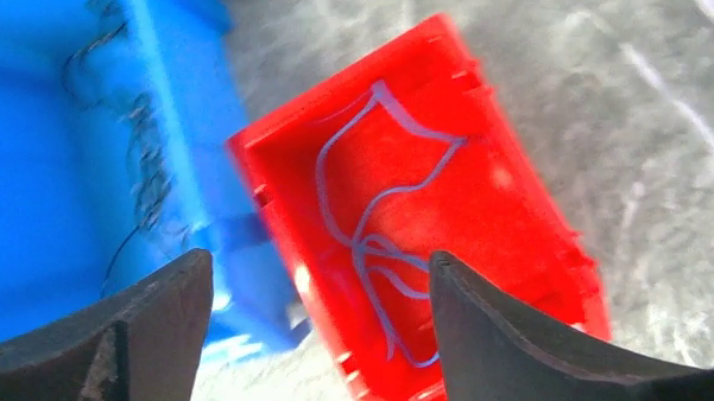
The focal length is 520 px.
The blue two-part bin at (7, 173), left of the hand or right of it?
Left.

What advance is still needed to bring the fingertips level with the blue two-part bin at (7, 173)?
About 119 mm.

